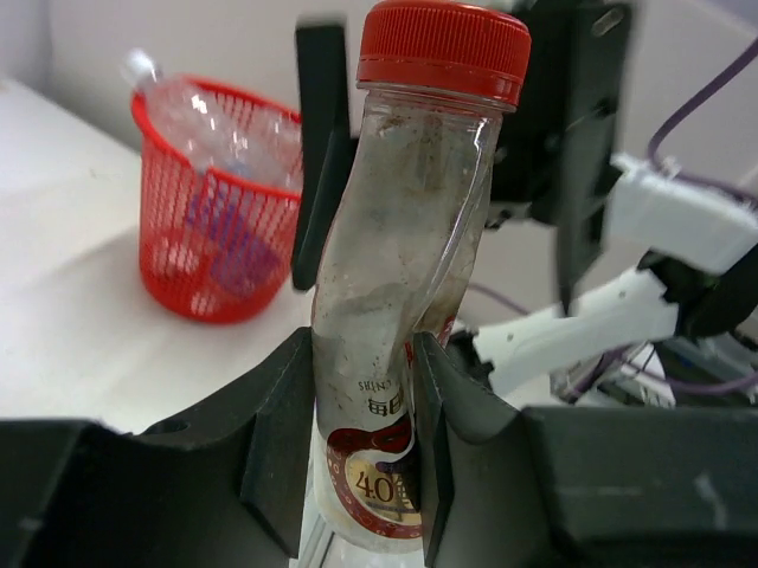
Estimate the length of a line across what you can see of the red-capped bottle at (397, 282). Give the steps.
Real size ≈ 4.4 cm
Opposite edges: (319, 267), (462, 295)
Apparent size = √((462 - 319)² + (295 - 267)²) = 146 px
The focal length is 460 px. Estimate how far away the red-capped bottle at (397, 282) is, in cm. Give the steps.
Distance = focal length × real size / apparent size = 460 × 4.4 / 146 = 13.9 cm
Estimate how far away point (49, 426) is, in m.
0.034
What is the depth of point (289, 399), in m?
0.089
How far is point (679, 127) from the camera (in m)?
0.611
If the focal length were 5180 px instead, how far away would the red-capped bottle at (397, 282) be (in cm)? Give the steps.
Distance = focal length × real size / apparent size = 5180 × 4.4 / 146 = 156.1 cm
